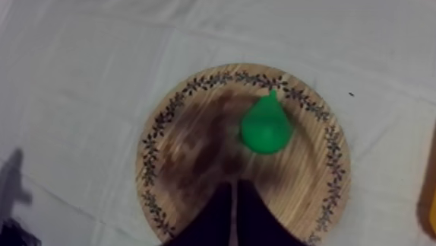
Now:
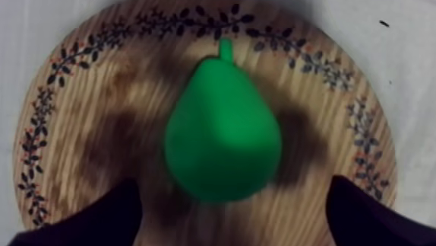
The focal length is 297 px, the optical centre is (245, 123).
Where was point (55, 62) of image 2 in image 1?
[189, 83]
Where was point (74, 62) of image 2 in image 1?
[200, 86]
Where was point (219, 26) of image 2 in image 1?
[271, 84]
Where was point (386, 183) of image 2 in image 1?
[343, 171]
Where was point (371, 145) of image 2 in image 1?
[336, 150]
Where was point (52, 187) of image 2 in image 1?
[165, 145]
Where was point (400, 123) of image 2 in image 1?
[356, 145]
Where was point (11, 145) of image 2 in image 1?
[146, 120]
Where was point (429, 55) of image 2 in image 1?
[376, 112]
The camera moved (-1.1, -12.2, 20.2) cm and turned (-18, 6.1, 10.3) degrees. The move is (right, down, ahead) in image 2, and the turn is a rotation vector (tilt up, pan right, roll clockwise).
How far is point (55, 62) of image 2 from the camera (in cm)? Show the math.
Same point in image 1: (189, 83)
Lens distortion: too large to triangulate
Estimated depth ≈ 17.5 cm
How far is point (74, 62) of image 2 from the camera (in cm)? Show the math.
Same point in image 1: (200, 86)
Lens distortion: too large to triangulate
Estimated depth ≈ 17.7 cm
